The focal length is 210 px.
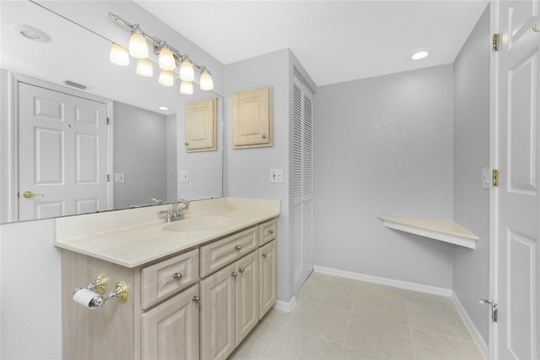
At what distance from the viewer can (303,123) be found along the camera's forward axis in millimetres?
2303

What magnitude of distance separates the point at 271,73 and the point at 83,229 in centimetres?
177

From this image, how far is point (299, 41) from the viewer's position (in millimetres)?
1762

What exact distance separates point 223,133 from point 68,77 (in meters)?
1.18

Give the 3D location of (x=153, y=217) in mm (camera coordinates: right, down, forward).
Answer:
(-804, 260, 1437)

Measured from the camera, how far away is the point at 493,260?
1.25 meters

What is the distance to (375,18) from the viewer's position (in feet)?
4.91

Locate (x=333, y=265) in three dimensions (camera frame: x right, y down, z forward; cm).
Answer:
(79, 106, 256)

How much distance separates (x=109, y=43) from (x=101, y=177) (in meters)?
0.79

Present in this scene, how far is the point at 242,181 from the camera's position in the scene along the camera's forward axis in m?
2.03

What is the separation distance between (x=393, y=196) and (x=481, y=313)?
3.70 ft

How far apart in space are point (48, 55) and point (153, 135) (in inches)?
23.7

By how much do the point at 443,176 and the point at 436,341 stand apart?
4.74 ft

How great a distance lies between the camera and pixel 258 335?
155cm

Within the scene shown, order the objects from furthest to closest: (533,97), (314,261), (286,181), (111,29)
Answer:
1. (314,261)
2. (286,181)
3. (111,29)
4. (533,97)

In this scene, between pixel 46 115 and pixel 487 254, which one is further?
pixel 487 254

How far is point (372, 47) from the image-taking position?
183cm

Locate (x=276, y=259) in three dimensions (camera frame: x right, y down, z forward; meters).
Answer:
(0.06, 0.70, 1.82)

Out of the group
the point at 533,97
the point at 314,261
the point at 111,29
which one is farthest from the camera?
the point at 314,261

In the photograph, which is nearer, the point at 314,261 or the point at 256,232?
the point at 256,232

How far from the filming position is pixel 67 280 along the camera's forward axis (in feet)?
3.34

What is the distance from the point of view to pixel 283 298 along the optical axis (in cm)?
186

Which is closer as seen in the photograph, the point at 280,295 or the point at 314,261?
the point at 280,295
